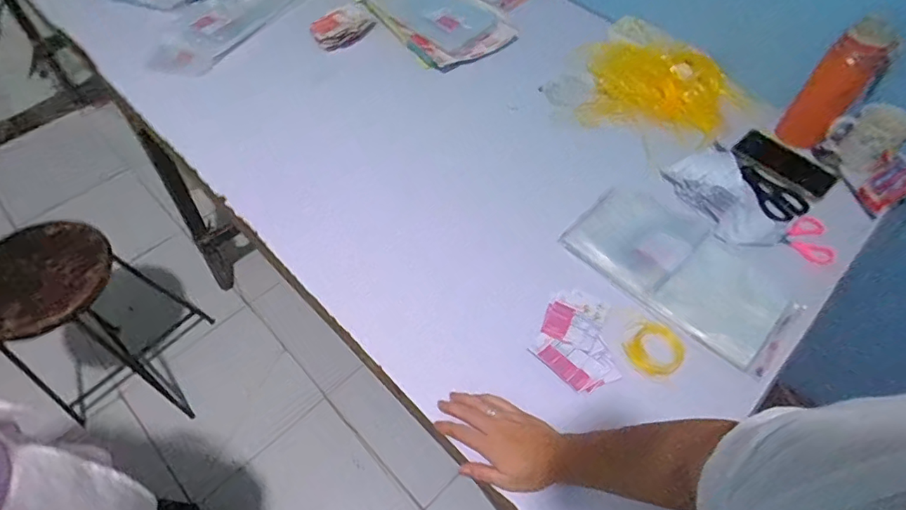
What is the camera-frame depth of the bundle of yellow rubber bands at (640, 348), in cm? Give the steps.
Edges: (633, 332), (677, 370)
Actual size across the view ~ 8.1 cm
Apparent size = sqrt((677 - 633)**2 + (370 - 332)**2) = 58 px
Focal length ~ 510 px
Distance from the camera = focal length * actual size / apparent size = 510 * 8.1 / 58 = 71.2 cm
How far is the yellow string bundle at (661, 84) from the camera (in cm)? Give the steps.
Edges: (592, 81), (747, 97)
Actual size across the view ~ 31.7 cm
Apparent size = sqrt((747 - 592)**2 + (97 - 81)**2) = 156 px
Distance from the camera = focal length * actual size / apparent size = 510 * 31.7 / 156 = 103.6 cm
